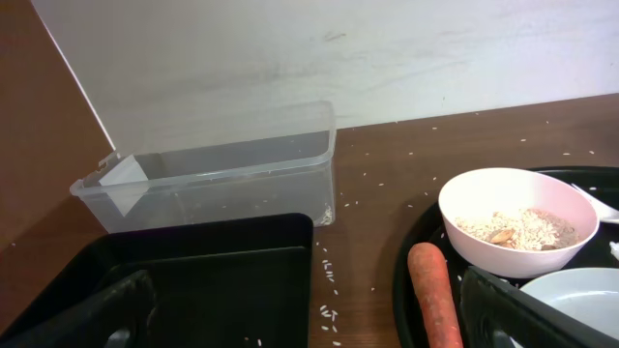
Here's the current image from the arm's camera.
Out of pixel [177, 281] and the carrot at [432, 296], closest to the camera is the carrot at [432, 296].
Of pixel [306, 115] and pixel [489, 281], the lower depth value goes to pixel [489, 281].
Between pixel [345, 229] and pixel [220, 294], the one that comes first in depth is pixel [220, 294].
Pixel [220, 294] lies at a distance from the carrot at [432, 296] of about 7.8 inches.
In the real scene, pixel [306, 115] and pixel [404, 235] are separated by 9.1 inches, point to point.
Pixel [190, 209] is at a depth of 14.1 inches.
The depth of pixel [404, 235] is 13.3 inches.
